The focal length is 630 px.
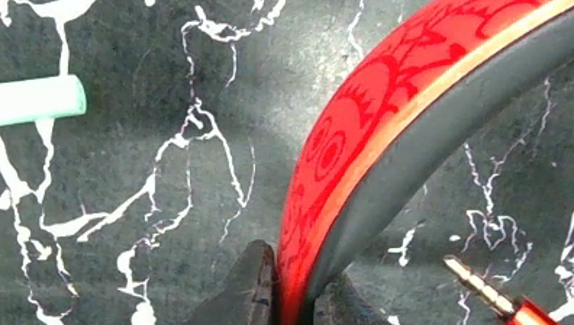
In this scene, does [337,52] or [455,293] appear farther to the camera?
[455,293]

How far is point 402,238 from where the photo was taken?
0.760ft

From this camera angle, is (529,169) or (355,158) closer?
(355,158)

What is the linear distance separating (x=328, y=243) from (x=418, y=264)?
5.56 inches

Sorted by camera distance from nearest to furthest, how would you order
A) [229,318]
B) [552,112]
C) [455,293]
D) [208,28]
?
[229,318] < [208,28] < [552,112] < [455,293]

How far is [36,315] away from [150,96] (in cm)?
9.7

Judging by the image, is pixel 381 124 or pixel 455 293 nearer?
pixel 381 124

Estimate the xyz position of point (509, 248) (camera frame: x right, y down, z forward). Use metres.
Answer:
(0.086, 0.033, 0.239)

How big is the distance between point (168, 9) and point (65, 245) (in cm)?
9.1

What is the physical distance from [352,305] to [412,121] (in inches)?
1.25

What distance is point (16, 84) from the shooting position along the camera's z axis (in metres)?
0.189

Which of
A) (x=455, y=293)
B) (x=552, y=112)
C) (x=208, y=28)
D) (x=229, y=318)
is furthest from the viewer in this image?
(x=455, y=293)

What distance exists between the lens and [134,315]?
0.234 m

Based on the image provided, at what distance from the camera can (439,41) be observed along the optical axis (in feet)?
0.329

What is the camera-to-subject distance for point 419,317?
0.249 m

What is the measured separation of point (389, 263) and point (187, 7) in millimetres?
118

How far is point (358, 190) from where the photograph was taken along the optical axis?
10.2 cm

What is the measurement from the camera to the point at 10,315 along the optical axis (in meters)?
0.229

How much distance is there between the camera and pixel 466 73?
0.095m

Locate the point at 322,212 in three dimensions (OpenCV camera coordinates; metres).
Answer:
(0.006, 0.008, 0.104)

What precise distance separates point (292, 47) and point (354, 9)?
0.022m

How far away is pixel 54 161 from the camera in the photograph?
20.5cm

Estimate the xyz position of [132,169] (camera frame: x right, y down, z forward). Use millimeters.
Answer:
(-51, 2, 209)
